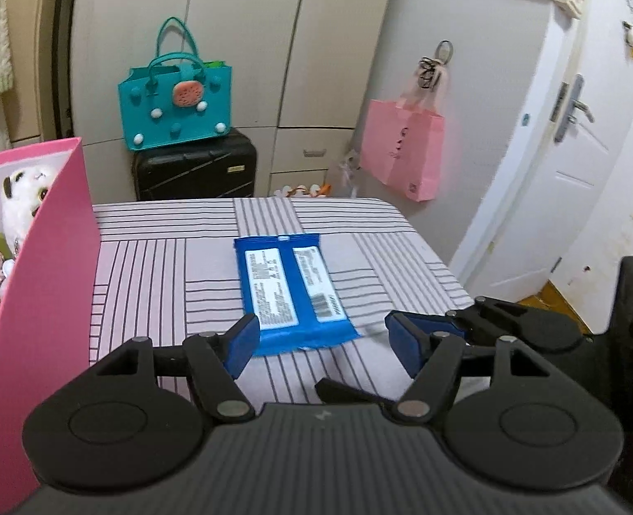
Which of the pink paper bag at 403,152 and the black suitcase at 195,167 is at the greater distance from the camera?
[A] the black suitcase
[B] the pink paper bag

B

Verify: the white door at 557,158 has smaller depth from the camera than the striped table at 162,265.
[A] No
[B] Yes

A

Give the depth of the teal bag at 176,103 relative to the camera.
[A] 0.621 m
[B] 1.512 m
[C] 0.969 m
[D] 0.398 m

A

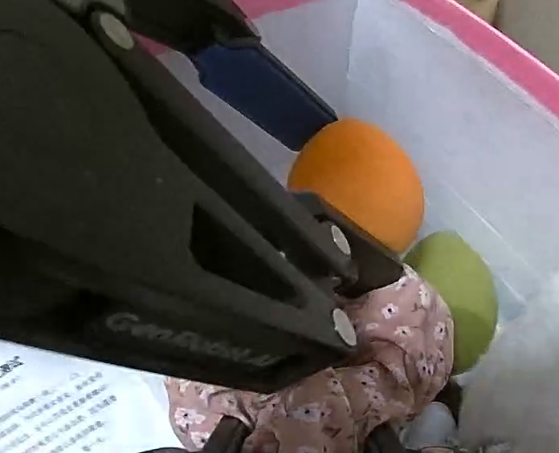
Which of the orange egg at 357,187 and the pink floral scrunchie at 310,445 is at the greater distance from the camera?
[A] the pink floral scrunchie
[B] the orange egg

B

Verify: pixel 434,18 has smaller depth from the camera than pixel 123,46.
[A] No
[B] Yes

A

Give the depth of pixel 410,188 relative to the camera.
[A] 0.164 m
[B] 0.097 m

A

